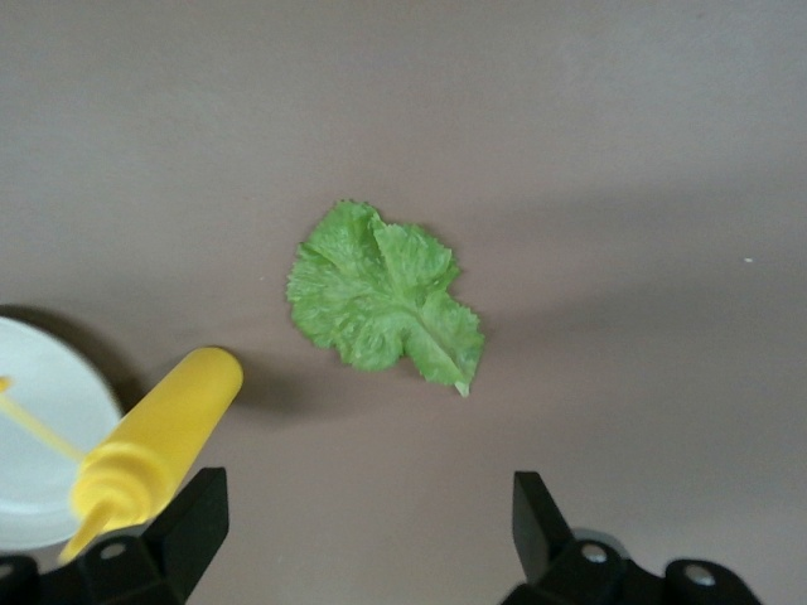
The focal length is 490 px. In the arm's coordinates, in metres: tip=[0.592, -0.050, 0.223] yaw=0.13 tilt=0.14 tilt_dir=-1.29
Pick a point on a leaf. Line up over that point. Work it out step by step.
Leaf: pixel (380, 306)
Going straight down, the gripper lands at: (382, 320)
Offset right in the image: about -0.002 m
Offset up in the image: about 0.009 m
Image right, in the arm's axes = (cos(yaw), sin(yaw)) = (cos(0.13), sin(0.13)) = (0.992, 0.130)
Image up, in the arm's axes = (-sin(yaw), cos(yaw)) = (-0.130, 0.992)
Move = offset right * image right + offset up * image up = -0.002 * (0.992, 0.130) + 0.009 * (-0.130, 0.992) = (-0.003, 0.009) m
New position = tip + move = (0.592, -0.050) + (-0.003, 0.009) = (0.589, -0.041) m
Length of the move = sqrt((-0.003)^2 + 0.009^2) = 0.009 m
Lined up before the move (within 0.02 m)? 0.009 < 0.02, so yes
